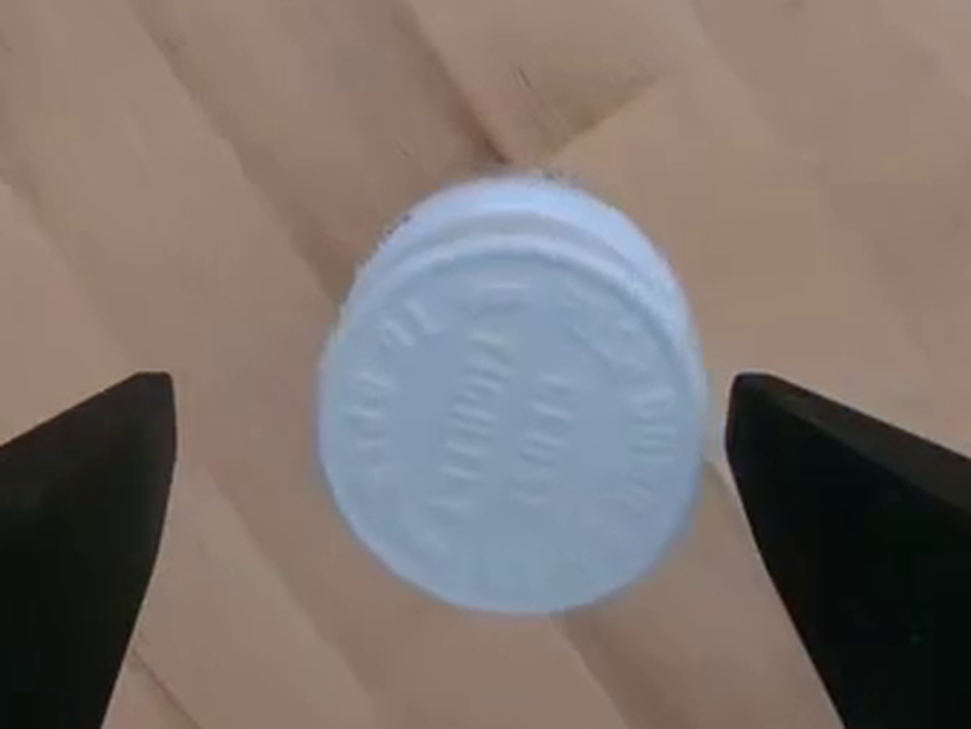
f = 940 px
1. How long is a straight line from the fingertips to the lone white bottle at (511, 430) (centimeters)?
My estimate: 1.3 cm.
